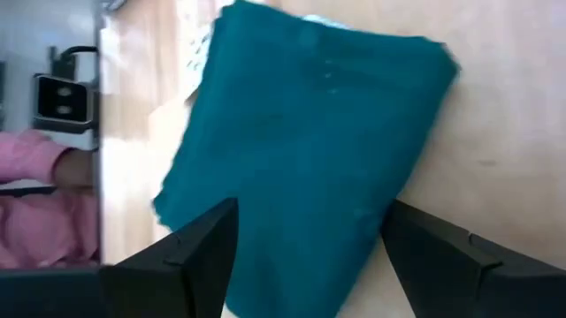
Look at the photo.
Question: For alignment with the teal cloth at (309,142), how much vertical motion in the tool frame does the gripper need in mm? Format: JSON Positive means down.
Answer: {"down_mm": -23}

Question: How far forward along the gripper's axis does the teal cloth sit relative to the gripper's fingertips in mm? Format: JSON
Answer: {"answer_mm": 11}

